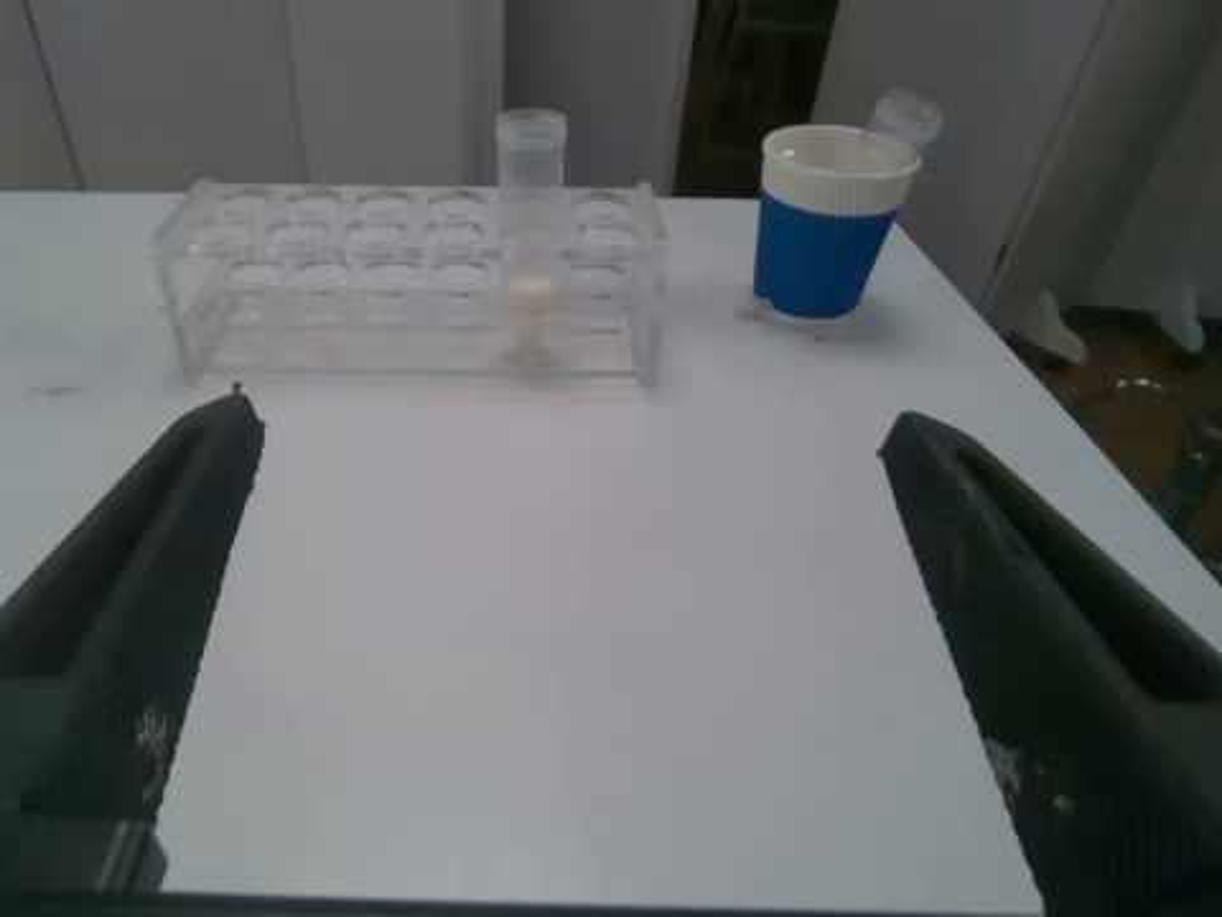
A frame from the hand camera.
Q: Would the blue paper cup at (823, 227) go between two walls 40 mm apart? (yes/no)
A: no
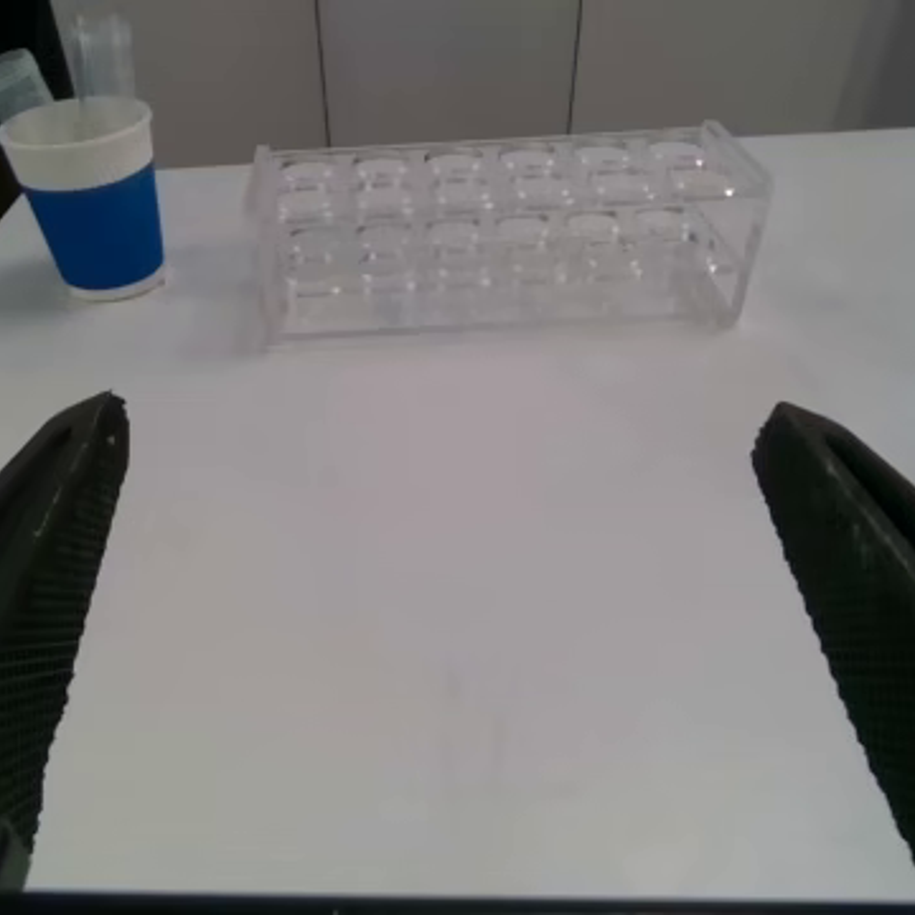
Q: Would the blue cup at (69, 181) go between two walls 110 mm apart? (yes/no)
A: yes
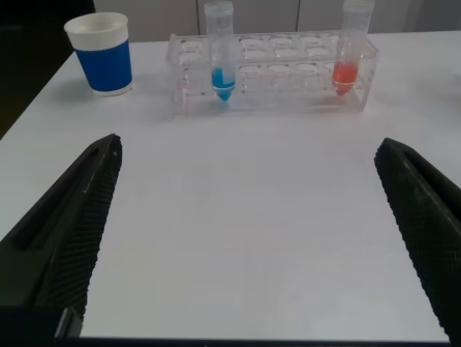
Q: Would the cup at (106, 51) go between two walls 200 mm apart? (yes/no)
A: yes
